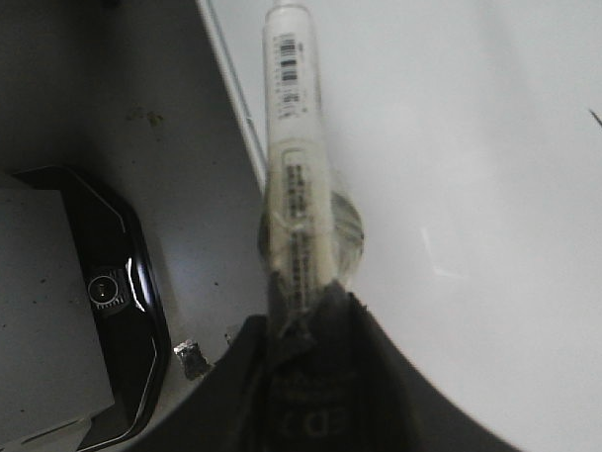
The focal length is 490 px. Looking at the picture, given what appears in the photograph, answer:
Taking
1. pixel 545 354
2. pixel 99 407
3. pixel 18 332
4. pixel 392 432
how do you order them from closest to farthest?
1. pixel 392 432
2. pixel 545 354
3. pixel 18 332
4. pixel 99 407

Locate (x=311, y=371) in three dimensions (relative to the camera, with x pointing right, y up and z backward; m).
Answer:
(0.002, -0.027, -0.090)

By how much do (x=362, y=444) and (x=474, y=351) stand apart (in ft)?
0.856

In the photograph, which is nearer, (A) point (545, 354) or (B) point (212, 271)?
(A) point (545, 354)

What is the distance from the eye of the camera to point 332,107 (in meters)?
0.339

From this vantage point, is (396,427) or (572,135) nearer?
(396,427)

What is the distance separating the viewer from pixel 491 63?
11.90 inches

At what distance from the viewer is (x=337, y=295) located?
0.353 ft

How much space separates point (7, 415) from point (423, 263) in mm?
530

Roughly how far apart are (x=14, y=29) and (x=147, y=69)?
27.6 cm

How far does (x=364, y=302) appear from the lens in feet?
1.082

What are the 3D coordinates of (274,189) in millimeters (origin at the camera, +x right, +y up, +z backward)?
(-6, 8, -112)

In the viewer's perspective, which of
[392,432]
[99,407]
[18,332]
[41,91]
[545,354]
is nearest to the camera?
[392,432]

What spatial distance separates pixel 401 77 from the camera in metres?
0.315

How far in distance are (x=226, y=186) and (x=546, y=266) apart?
32.23 inches

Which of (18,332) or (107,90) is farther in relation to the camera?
(107,90)

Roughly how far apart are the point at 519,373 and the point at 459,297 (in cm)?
5.5

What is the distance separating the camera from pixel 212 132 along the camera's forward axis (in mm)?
1052

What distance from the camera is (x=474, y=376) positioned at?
0.991 feet

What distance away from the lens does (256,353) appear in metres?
0.096

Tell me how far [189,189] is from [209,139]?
117 mm

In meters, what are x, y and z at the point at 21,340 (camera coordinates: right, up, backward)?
(-0.356, -0.146, -0.629)

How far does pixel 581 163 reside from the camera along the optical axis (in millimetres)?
289
